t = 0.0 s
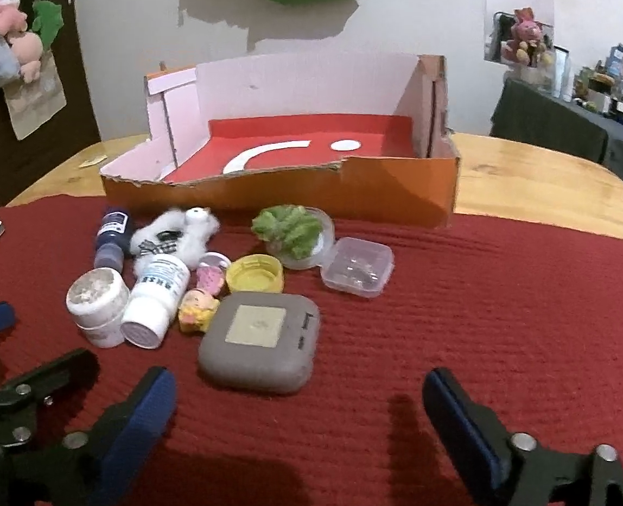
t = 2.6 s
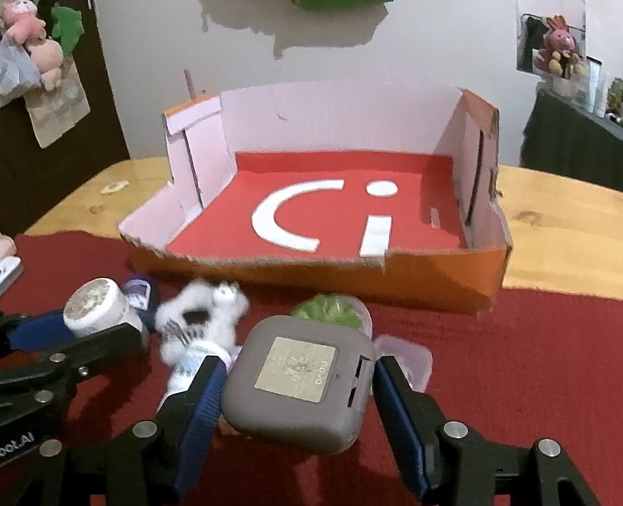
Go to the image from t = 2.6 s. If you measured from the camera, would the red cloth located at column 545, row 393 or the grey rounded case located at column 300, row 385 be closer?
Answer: grey rounded case
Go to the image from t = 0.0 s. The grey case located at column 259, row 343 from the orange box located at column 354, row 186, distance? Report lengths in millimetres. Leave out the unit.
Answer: 118
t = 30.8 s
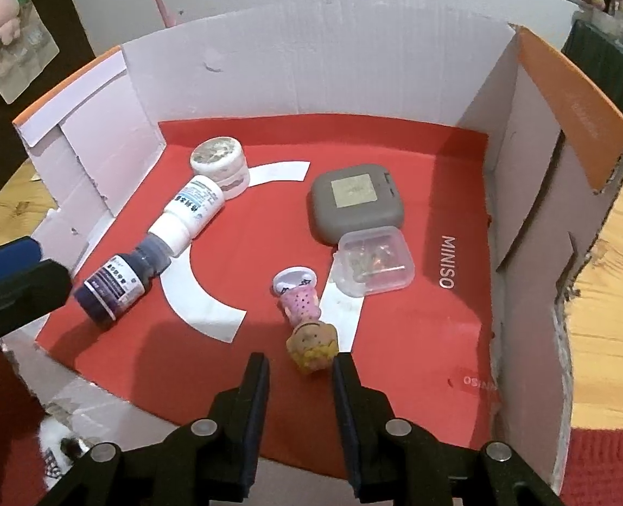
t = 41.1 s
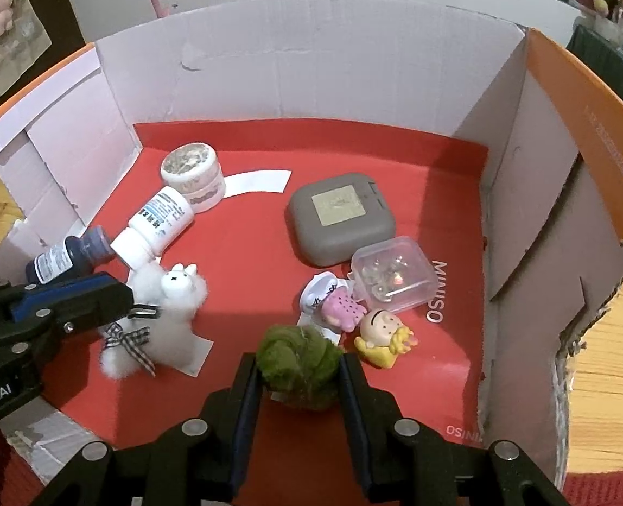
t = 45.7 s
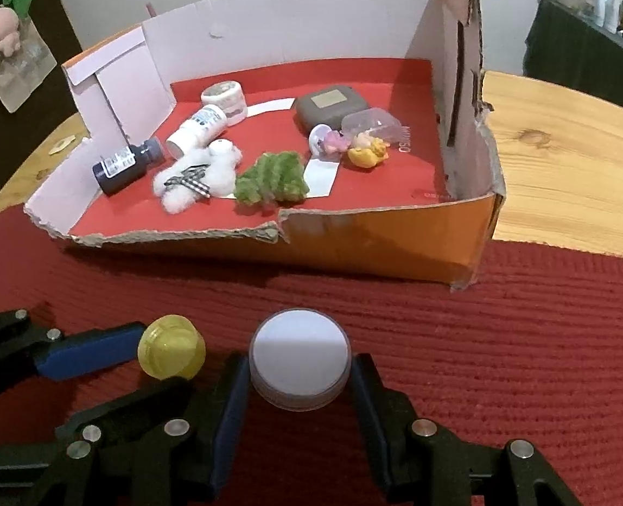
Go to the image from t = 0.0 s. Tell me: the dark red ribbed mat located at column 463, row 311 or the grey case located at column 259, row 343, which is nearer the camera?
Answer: grey case
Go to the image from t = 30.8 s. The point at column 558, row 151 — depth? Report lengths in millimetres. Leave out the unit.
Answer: 101
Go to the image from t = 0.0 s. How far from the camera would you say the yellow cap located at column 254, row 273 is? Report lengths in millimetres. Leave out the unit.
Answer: 180
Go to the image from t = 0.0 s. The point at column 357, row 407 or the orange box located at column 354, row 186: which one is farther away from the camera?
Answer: orange box located at column 354, row 186
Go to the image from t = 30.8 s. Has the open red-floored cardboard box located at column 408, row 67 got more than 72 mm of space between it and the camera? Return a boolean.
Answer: true
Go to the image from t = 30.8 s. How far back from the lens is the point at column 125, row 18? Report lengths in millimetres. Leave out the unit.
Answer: 945
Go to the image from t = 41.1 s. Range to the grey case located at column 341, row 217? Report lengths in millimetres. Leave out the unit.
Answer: 160
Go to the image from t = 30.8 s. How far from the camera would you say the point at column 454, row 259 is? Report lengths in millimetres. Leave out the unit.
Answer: 167
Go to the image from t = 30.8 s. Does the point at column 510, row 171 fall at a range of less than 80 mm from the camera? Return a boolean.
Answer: false
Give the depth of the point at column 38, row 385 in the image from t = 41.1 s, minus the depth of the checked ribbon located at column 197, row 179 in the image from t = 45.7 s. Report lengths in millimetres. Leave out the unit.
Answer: -109
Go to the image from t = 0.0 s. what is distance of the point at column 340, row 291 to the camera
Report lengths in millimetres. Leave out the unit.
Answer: 175
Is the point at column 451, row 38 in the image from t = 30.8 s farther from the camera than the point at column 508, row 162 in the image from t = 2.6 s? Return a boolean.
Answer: false
